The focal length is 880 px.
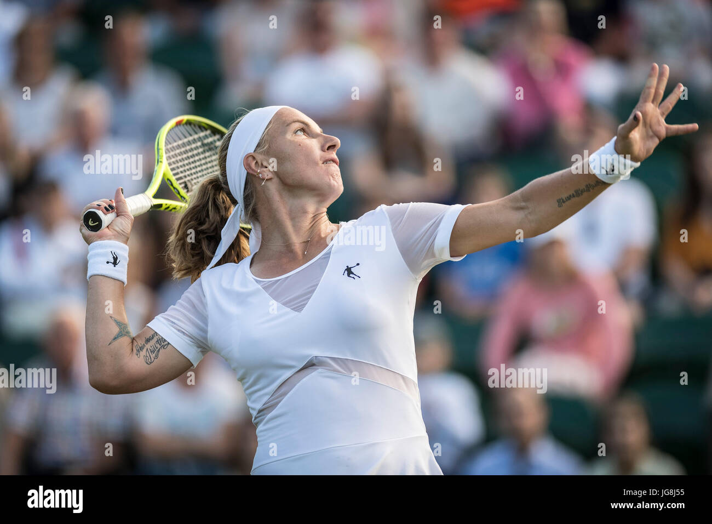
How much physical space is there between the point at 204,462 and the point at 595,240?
303 cm

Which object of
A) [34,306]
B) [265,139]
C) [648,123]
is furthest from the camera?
[34,306]

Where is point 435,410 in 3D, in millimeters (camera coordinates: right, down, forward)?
(504, 940, 5559)

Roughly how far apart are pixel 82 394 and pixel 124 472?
574mm

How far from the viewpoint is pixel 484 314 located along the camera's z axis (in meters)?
6.14

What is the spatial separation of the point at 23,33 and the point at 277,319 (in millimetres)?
5748

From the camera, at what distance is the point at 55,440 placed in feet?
18.6

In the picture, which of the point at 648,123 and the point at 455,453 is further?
the point at 455,453

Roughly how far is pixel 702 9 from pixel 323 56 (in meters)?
2.96

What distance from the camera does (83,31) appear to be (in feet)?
25.2

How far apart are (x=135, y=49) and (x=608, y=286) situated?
4.22 metres

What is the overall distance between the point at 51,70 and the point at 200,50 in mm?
1270

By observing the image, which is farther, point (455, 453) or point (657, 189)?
point (657, 189)

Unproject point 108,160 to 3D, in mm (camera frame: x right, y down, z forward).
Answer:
(-1911, -785, 6793)

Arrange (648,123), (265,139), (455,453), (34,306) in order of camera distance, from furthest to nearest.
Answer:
(34,306) > (455,453) > (265,139) > (648,123)

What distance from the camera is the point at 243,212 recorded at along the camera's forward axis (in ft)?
10.6

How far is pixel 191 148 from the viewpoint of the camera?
3768mm

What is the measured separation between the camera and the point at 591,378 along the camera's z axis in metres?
5.71

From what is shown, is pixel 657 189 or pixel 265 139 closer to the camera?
pixel 265 139

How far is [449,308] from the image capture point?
6.19m

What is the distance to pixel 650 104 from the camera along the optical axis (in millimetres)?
2637

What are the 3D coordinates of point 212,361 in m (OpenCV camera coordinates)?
(-0.95, 0.66, 5.86)
